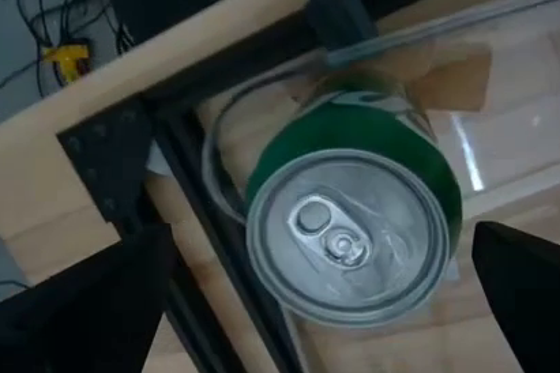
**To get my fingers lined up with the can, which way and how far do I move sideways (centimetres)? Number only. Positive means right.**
1.0

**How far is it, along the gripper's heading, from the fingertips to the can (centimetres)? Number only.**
1.1

